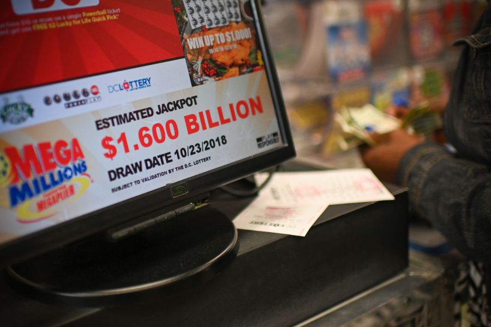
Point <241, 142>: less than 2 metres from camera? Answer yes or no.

yes

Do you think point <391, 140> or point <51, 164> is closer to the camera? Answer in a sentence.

I'd say point <51, 164>.

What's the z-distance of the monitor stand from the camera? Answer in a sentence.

The camera is 0.659 metres from the monitor stand.

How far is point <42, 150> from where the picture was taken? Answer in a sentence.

It's about 0.614 metres away.

